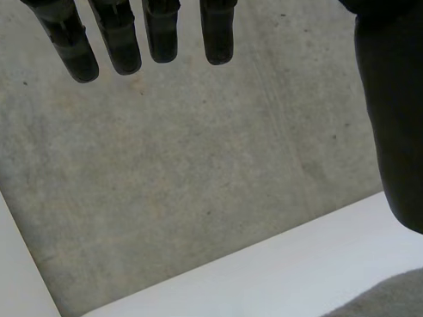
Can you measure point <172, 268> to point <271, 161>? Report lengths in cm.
Approx. 31 centimetres
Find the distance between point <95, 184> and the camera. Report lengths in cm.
Approx. 69 centimetres
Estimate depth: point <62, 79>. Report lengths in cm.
Approx. 67 centimetres
